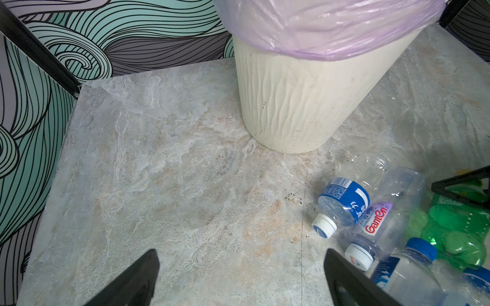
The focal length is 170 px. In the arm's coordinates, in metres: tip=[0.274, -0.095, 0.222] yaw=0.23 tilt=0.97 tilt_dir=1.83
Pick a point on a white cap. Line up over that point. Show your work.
White cap: pixel (324, 225)
Where the gripper would land: (245, 258)
Offset right in the picture ≈ 0.120 m
Offset up in the picture ≈ 0.040 m
Picture right, in the arm's axes = (cos(yaw), sin(yaw)) = (cos(0.23), sin(0.23)) = (0.974, 0.228)
Picture up, in the arm's axes = (-sin(yaw), cos(yaw)) = (-0.228, 0.974)
Move = offset right * picture right + offset up * picture up = 0.120 * (0.974, 0.228) + 0.040 * (-0.228, 0.974) = (0.108, 0.066) m
New position = tip + move = (0.274, -0.095) + (0.108, 0.066) = (0.382, -0.029) m
Length of the move = sqrt(0.108^2 + 0.066^2) = 0.127 m
Lined up already (within 0.02 m)? 0.127 >= 0.02, so no
